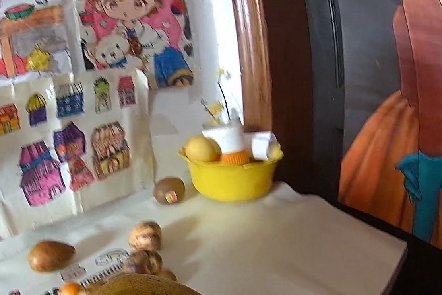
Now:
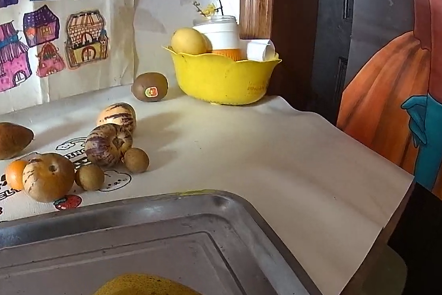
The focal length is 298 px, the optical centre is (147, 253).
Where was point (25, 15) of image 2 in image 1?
[55, 133]
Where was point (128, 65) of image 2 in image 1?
[148, 170]
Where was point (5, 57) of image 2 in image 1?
[40, 173]
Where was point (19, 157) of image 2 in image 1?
[64, 270]
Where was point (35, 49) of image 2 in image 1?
[66, 165]
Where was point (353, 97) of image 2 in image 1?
[351, 166]
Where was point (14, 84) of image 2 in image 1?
[51, 198]
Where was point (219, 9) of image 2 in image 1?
[224, 106]
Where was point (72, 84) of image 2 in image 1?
[101, 194]
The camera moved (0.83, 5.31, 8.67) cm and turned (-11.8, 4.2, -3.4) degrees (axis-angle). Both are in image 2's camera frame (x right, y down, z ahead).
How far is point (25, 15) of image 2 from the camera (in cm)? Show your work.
Same point in image 1: (55, 133)
Lens distortion: too large to triangulate
Depth ≈ 31.2 cm
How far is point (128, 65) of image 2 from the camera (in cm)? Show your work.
Same point in image 1: (148, 170)
Lens distortion: too large to triangulate
Depth ≈ 47.7 cm
